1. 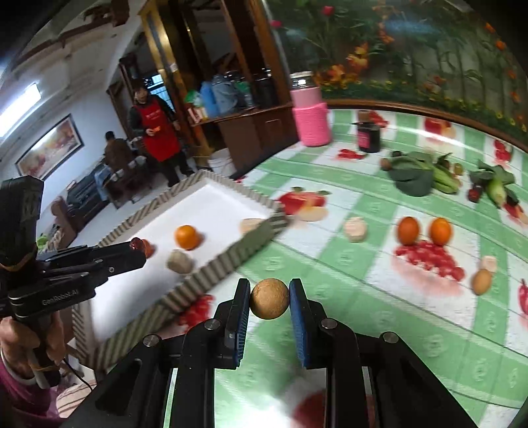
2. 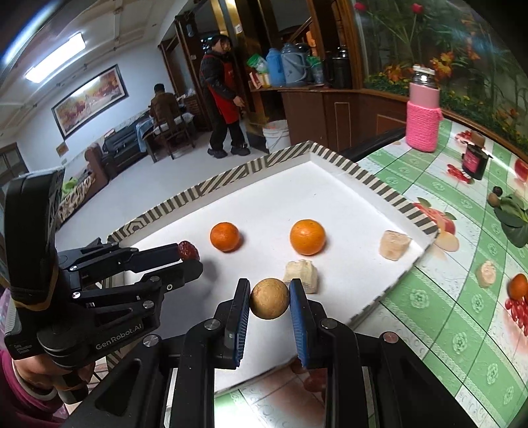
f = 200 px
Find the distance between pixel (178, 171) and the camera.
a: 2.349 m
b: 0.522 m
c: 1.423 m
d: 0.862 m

a

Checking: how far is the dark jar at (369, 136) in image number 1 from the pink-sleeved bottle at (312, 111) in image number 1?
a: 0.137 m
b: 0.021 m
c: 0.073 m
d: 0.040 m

a

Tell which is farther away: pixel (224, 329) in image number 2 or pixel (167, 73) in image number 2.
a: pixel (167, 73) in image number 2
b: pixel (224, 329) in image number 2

a

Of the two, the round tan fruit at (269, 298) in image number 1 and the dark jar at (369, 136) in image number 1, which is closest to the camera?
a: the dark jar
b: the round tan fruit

b

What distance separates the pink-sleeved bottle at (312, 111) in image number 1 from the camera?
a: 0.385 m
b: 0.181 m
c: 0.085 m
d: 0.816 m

a

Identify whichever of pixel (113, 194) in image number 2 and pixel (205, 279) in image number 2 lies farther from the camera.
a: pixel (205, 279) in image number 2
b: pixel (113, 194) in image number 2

b

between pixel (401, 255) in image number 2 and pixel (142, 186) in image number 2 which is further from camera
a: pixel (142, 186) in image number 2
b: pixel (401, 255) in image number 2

a

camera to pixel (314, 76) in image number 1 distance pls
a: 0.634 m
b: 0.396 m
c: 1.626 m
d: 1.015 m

d

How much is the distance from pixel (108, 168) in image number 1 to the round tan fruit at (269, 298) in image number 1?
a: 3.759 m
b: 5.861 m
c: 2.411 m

a

